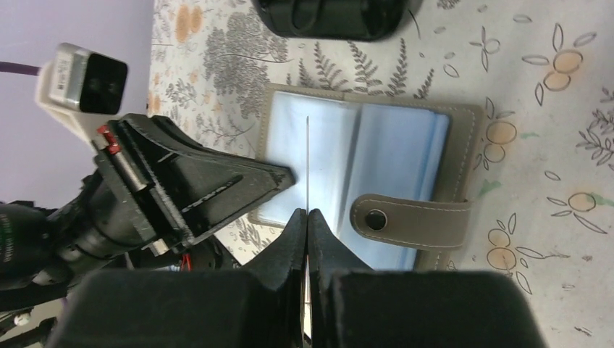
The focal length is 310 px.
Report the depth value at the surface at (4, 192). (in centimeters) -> 52.5 cm
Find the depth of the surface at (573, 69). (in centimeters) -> 12.7 cm
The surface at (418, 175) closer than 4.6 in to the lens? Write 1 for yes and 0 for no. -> 0
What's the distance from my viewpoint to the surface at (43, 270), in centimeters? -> 22.9 cm
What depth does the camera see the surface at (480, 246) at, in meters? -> 0.158 m
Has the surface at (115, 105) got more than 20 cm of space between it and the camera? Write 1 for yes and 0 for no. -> 1
